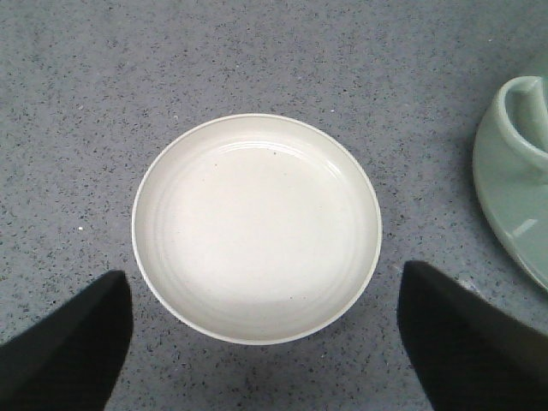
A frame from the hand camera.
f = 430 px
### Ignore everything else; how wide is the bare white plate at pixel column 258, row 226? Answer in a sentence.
The width across the bare white plate at pixel column 258, row 226 works out to 19.1 centimeters.

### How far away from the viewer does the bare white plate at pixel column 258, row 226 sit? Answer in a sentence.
The depth of the bare white plate at pixel column 258, row 226 is 34.5 centimeters.

